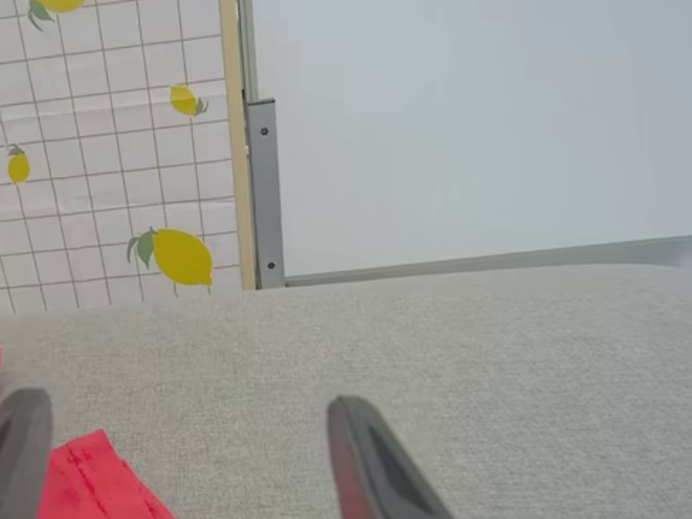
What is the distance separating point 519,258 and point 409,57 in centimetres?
37.7

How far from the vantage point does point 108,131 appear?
89.3 centimetres

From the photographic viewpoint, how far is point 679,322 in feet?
1.453

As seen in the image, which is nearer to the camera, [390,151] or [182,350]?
[182,350]

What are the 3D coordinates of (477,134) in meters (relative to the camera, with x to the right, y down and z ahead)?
(0.187, -0.183, 1.166)

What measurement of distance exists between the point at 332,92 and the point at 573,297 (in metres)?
0.699

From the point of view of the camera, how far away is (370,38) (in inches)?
42.60

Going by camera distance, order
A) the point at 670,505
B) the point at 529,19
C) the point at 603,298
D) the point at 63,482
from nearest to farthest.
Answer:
the point at 63,482 < the point at 670,505 < the point at 603,298 < the point at 529,19

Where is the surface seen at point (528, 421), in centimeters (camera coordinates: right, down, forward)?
(8.0, 7.4, 34.0)

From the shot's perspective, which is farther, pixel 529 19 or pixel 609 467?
pixel 529 19

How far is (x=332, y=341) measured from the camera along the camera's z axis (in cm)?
40.8

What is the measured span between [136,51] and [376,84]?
0.379 m

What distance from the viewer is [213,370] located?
0.375m

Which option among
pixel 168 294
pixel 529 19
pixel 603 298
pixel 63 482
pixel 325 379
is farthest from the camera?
pixel 529 19

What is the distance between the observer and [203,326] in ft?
1.406

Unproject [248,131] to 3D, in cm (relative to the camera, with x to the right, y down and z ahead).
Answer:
(-13.3, -17.6, 99.4)

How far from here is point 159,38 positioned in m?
0.868

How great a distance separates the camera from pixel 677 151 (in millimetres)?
1240

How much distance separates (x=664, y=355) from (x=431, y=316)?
11.6 cm

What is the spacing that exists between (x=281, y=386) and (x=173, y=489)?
94 millimetres

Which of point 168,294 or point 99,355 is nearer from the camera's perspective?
point 99,355

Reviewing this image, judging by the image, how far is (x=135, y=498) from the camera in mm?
263

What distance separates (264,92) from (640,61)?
538 mm
